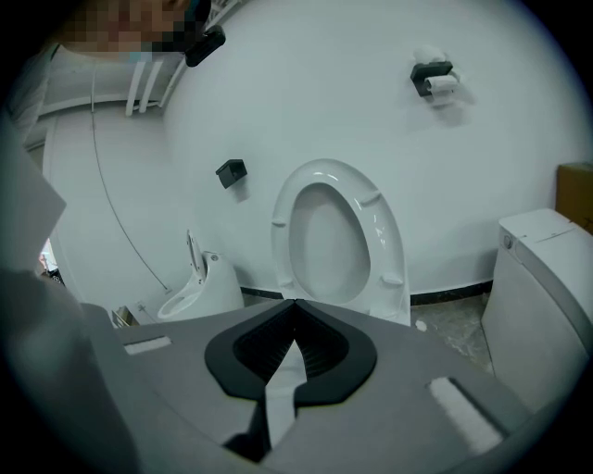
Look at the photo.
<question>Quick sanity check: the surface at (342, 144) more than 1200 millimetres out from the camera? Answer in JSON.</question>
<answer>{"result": false}</answer>
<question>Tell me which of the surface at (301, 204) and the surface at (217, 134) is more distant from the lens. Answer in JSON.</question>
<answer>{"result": "surface at (217, 134)"}</answer>
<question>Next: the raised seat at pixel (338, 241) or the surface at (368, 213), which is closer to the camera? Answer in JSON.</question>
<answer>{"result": "surface at (368, 213)"}</answer>
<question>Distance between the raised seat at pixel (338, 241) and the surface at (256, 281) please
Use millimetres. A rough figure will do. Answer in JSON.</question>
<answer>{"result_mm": 1032}</answer>
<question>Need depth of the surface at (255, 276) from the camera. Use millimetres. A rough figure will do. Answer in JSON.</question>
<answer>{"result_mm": 1167}</answer>
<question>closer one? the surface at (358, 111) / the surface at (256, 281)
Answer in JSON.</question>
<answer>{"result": "surface at (358, 111)"}</answer>
